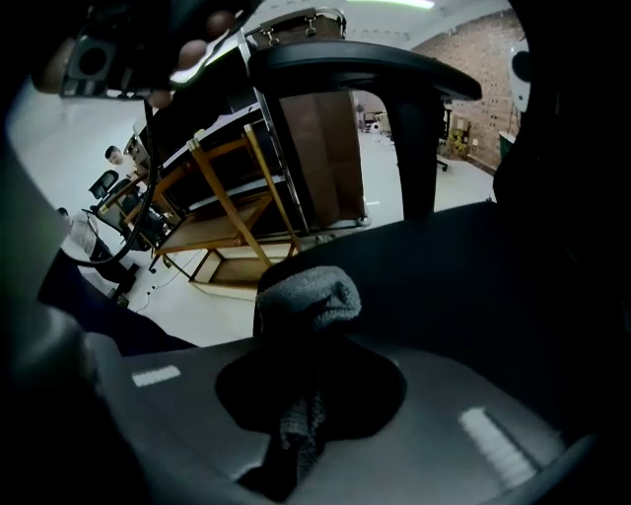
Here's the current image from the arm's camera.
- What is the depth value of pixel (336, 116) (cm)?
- Looks like 40.9 cm.
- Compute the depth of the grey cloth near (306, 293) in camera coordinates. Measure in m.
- It's 0.098 m away.
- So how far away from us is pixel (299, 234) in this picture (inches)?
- About 31.2 in.
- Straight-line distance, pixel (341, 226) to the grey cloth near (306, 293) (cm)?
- About 71.5 cm.
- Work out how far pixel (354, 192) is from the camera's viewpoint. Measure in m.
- Estimated at 0.641 m.
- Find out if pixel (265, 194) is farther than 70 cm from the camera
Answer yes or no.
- No.
